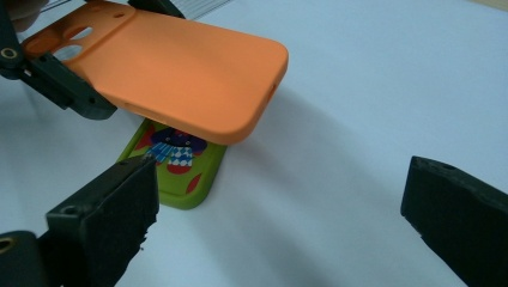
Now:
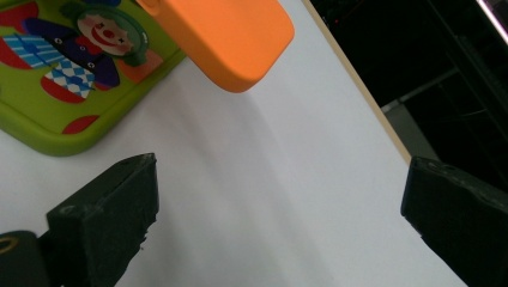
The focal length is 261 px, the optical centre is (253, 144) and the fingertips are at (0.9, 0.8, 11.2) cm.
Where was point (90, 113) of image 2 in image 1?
[196, 173]
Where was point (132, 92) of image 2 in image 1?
[216, 148]
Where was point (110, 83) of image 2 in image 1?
[201, 148]
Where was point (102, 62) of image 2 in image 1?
[192, 138]
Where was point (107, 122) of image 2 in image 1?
[207, 175]
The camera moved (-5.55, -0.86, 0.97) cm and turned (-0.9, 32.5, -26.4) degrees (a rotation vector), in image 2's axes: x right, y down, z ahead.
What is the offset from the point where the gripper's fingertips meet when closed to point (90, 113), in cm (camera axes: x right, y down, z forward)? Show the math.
In image 1: (196, 173)
Lens distortion: small
Without the rotation = (196, 173) rotated by (0.9, -32.5, 26.4) degrees = (-10, 97)
Shift in x = -10 - 90 = -100 px
Pixels from centre = -10 - 253 = -263 px
Depth = (focal length × move right - pixels from centre × move ahead) / shift = (261 × (-5.55) - (-263) × 0.97) / (-100) = (-1448.55 - (-255.11)) / (-100) = -1193.44 / (-100) = 11.9 cm
Right of the camera = (x - centre x) × depth / focal length = (90 - 253) × 11.9 / 261 = -7.4 cm
Down from the camera = (y - centre y) × depth / focal length = (113 - 144) × 11.9 / 261 = -1.4 cm
From the fingertips = (right, down, depth) - fingertips = (-7.4, -1.4, 11.9) - (0.9, 0.8, 11.2) = (-8.3, -2.2, 0.7) cm
Would the fingertips close on that exact spot? no
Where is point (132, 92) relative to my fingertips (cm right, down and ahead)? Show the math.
In image 1: (216, 148)
Lens distortion: small
Without the rotation = (216, 148) rotated by (0.9, -32.5, 26.4) degrees = (41, 81)
Shift in x = 41 - 132 = -91 px
Pixels from centre = 41 - 253 = -212 px
Depth = (focal length × move right - pixels from centre × move ahead) / shift = (261 × (-5.55) - (-212) × 0.97) / (-91) = (-1448.55 - (-205.64)) / (-91) = -1242.91 / (-91) = 13.7 cm
Right of the camera = (x - centre x) × depth / focal length = (132 - 253) × 13.7 / 261 = -6.4 cm
Down from the camera = (y - centre y) × depth / focal length = (92 - 144) × 13.7 / 261 = -2.7 cm
From the fingertips = (right, down, depth) - fingertips = (-6.4, -2.7, 13.7) - (0.9, 0.8, 11.2) = (-7.3, -3.5, 2.5) cm
Would the fingertips close on that exact spot? no
